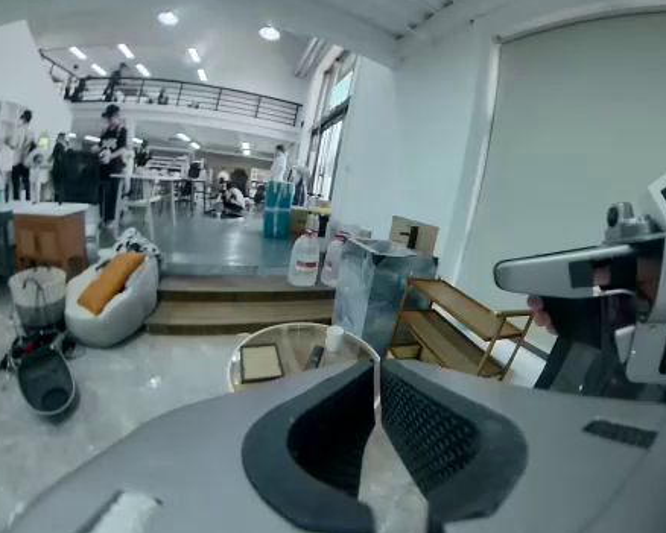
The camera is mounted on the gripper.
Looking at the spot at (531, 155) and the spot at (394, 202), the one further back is the spot at (394, 202).
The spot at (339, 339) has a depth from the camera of 3.2 ft.
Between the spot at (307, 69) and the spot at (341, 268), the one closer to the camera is the spot at (341, 268).
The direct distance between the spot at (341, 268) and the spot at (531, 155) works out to 5.0 ft.
